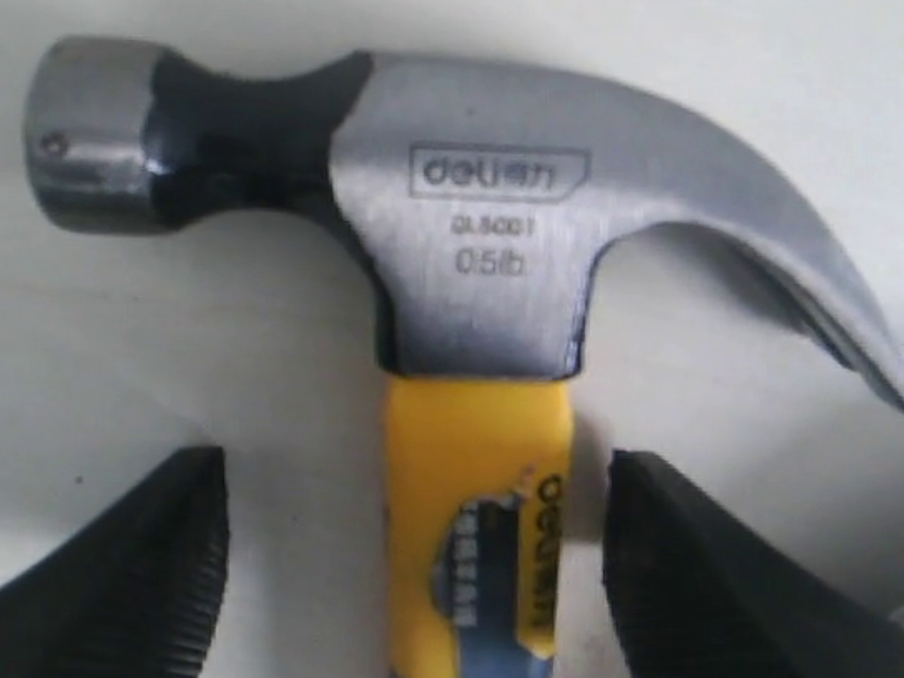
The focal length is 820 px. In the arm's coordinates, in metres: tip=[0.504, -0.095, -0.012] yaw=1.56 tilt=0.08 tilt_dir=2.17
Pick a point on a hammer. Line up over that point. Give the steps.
Hammer: pixel (472, 286)
Where the gripper would land: (427, 508)
Gap right in the picture ≈ 0.004 m
Gap up in the picture ≈ 0.039 m
Picture right, in the arm's axes = (cos(yaw), sin(yaw)) = (cos(1.56), sin(1.56)) = (0.011, 1.000)
Picture up, in the arm's axes = (-sin(yaw), cos(yaw)) = (-1.000, 0.011)
Move = gap right × picture right + gap up × picture up = 0.004 × (0.011, 1.000) + 0.039 × (-1.000, 0.011) = (-0.039, 0.004) m
New position = tip + move = (0.504, -0.095) + (-0.039, 0.004) = (0.465, -0.091) m
Distance to move = √((-0.039)² + 0.004²) = 0.039 m
Lined up already (within 0.02 m)? 0.039 ≥ 0.02, so no
